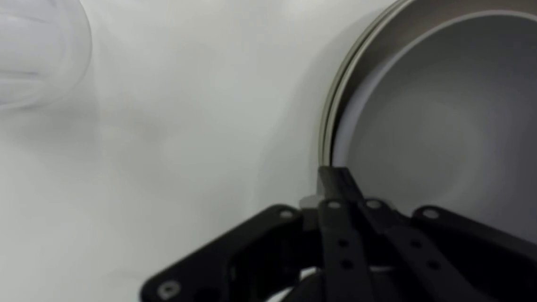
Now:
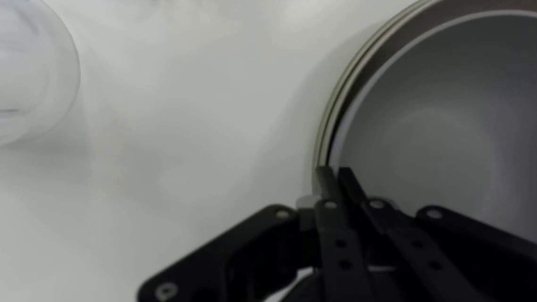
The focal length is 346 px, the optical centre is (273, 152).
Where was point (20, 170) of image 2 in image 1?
[36, 132]
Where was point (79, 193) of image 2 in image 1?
[87, 156]
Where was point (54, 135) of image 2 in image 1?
[67, 102]
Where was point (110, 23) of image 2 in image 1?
[121, 1]
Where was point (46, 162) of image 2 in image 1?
[59, 126]
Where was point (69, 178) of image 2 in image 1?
[79, 142]
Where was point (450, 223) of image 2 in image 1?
on the gripper
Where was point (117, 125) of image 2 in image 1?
[124, 95]
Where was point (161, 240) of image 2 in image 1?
[160, 204]
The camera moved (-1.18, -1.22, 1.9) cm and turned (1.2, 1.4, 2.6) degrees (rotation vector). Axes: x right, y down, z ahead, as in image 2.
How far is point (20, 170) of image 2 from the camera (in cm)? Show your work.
In image 1: (36, 132)
Lens distortion: small
Without the rotation = (36, 132) rotated by (-1.2, -1.4, -2.6) degrees = (23, 150)
Shift in y = 150 − 170 = -20 px
Pixels from centre = 150 − 152 = -2 px
Depth = (focal length × move down − pixels from centre × move ahead) / shift = (346 × (-1.22) − (-2) × 1.9) / (-20) = (-422.12 − (-3.8)) / (-20) = -418.32 / (-20) = 20.9 cm
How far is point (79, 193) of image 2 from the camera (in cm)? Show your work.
In image 1: (87, 156)
Lens distortion: small
Without the rotation = (87, 156) rotated by (-1.2, -1.4, -2.6) degrees = (76, 172)
Shift in y = 172 − 193 = -21 px
Pixels from centre = 172 − 152 = 20 px
Depth = (focal length × move down − pixels from centre × move ahead) / shift = (346 × (-1.22) − 20 × 1.9) / (-21) = (-422.12 − 38) / (-21) = -460.12 / (-21) = 21.9 cm
